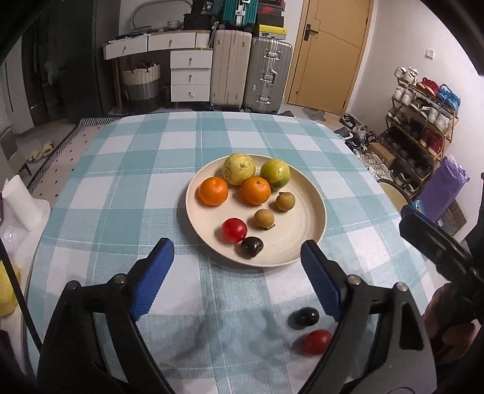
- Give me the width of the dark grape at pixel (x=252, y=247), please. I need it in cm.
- About 2.7 cm
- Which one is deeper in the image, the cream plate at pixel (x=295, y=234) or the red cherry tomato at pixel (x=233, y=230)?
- The cream plate
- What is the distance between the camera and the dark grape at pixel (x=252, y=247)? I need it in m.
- About 0.202 m
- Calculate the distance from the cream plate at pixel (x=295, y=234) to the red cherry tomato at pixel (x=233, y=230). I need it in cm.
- About 9.1 cm
